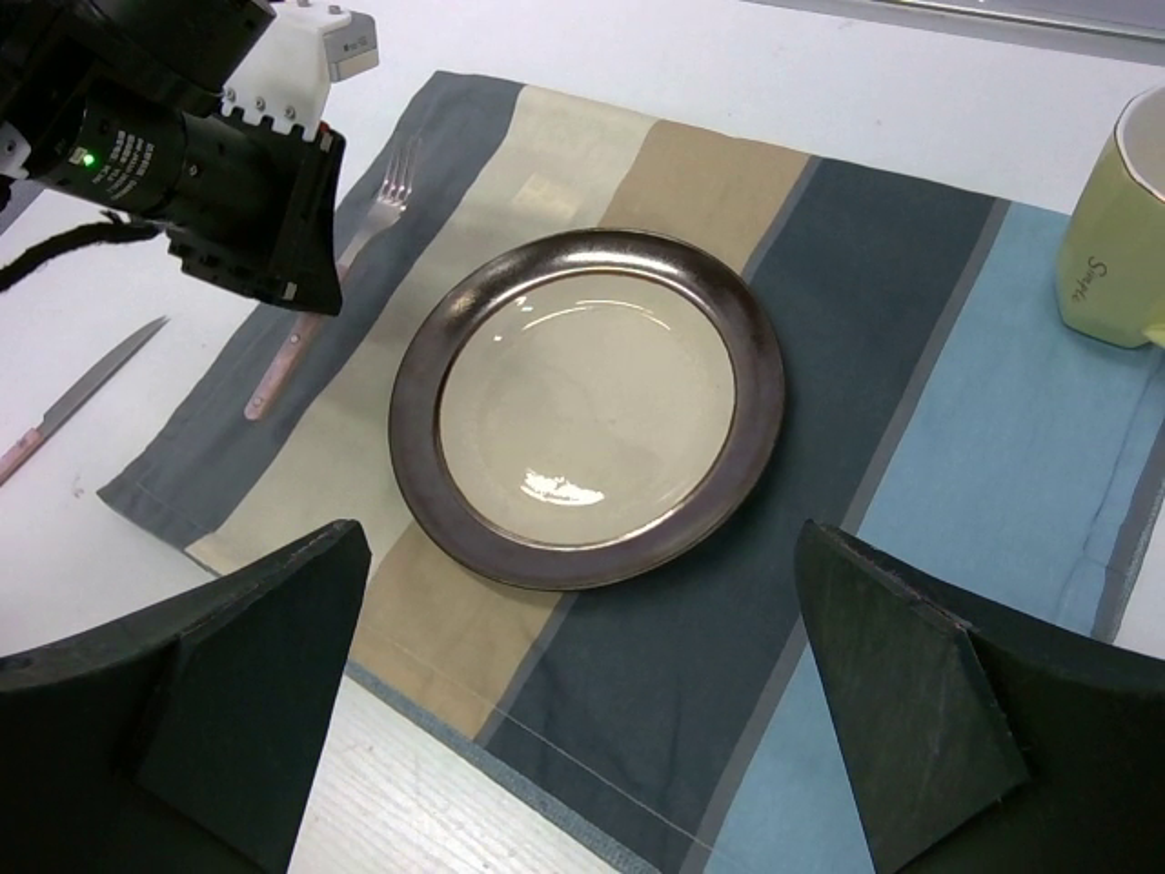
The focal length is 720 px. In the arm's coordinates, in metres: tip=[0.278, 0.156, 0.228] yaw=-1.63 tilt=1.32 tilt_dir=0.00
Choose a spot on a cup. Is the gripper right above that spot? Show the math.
Cup: at (1111, 268)
Spot straight below the gripper: (682, 679)
Gap right in the picture ≈ 0.212 m
Gap up in the picture ≈ 0.166 m
Picture right, in the arm's axes = (cos(yaw), sin(yaw)) = (cos(-1.63), sin(-1.63)) = (-0.059, -0.998)
Picture up, in the arm's axes = (-sin(yaw), cos(yaw)) = (0.998, -0.059)
Move = gap right × picture right + gap up × picture up = 0.212 × (-0.059, -0.998) + 0.166 × (0.998, -0.059) = (0.153, -0.221) m
Target = tip + move = (0.278, 0.156) + (0.153, -0.221) = (0.431, -0.065) m
Distance to move = √(0.153² + (-0.221)²) = 0.269 m
Lined up (within 0.02 m)? 0.269 ≥ 0.02, so no
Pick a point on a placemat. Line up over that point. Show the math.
Placemat: at (972, 436)
Spot straight below the gripper: (682, 679)
Gap right in the picture ≈ 0.155 m
Gap up in the picture ≈ 0.113 m
Picture right, in the arm's axes = (cos(yaw), sin(yaw)) = (cos(-1.63), sin(-1.63)) = (-0.059, -0.998)
Picture up, in the arm's axes = (-sin(yaw), cos(yaw)) = (0.998, -0.059)
Move = gap right × picture right + gap up × picture up = 0.155 × (-0.059, -0.998) + 0.113 × (0.998, -0.059) = (0.104, -0.161) m
Target = tip + move = (0.278, 0.156) + (0.104, -0.161) = (0.382, -0.005) m
Distance to move = √(0.104² + (-0.161)²) = 0.192 m
Lined up before moving (within 0.02 m)? 0.192 ≥ 0.02, so no
